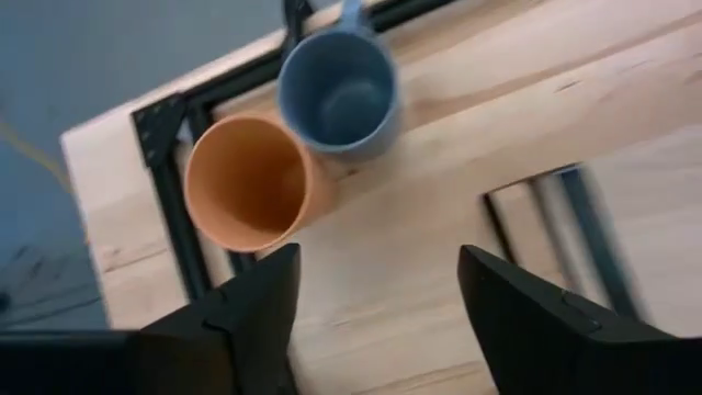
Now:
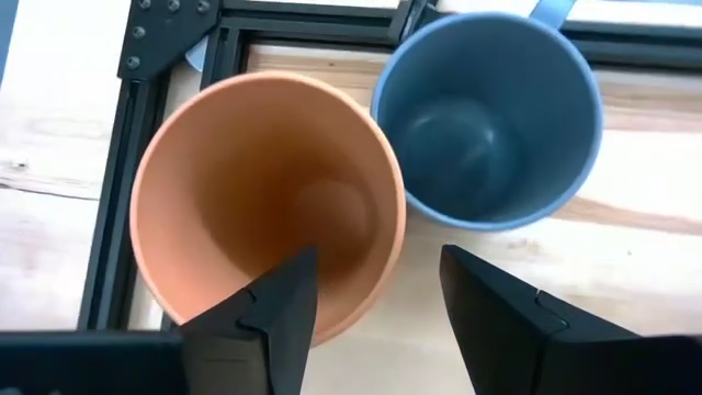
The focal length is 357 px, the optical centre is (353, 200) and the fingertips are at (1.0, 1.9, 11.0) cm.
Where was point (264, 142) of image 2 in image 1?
[241, 159]
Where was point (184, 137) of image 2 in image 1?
[198, 182]
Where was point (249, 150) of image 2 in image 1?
[236, 167]
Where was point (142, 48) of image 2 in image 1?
[152, 144]
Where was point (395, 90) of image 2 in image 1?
[296, 97]
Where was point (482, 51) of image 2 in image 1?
[327, 52]
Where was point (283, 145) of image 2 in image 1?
[252, 156]
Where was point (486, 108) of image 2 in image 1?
[359, 76]
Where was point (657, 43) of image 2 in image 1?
out of view
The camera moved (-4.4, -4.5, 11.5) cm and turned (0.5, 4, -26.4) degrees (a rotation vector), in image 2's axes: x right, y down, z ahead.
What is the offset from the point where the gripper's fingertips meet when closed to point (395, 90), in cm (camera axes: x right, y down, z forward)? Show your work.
Match in image 1: (296, 97)
Lens distortion: small
With the camera's turn undone = (296, 97) rotated by (-0.5, -4, 26.4) degrees = (323, 79)
Disparity in x = 323 - 395 = -72 px
Pixels from centre = 323 - 353 = -30 px
Depth = (focal length · move right - pixels from centre · move ahead) / disparity = (357 · (-4.4) - (-30) · 11.5) / (-72) = (-1570.8 - (-345)) / (-72) = -1225.8 / (-72) = 17.0 cm
Right of the camera = (x - centre x) · depth / focal length = (395 - 353) · 17.0 / 357 = 2.0 cm
Down from the camera = (y - centre y) · depth / focal length = (90 - 200) · 17.0 / 357 = -5.2 cm
From the fingertips = (right, down, depth) - fingertips = (2.0, -5.2, 17.0) - (1.0, 1.9, 11.0) = (1.0, -7.1, 6.0) cm
If I closed now, would that point be between the fingertips? no
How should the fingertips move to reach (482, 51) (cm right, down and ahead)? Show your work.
Match in image 1: (327, 52)
Lens distortion: small
With the camera's turn undone = (327, 52) rotated by (-0.5, -4, 26.4) degrees = (371, 54)
Disparity in x = 371 - 482 = -111 px
Pixels from centre = 371 - 353 = 18 px
Depth = (focal length · move right - pixels from centre · move ahead) / disparity = (357 · (-4.4) - 18 · 11.5) / (-111) = (-1570.8 - 207) / (-111) = -1777.8 / (-111) = 16.0 cm
Right of the camera = (x - centre x) · depth / focal length = (482 - 353) · 16.0 / 357 = 5.8 cm
Down from the camera = (y - centre y) · depth / focal length = (51 - 200) · 16.0 / 357 = -6.7 cm
From the fingertips = (right, down, depth) - fingertips = (5.8, -6.7, 16.0) - (1.0, 1.9, 11.0) = (4.8, -8.6, 5.0) cm
If I closed now, would that point be between the fingertips? no
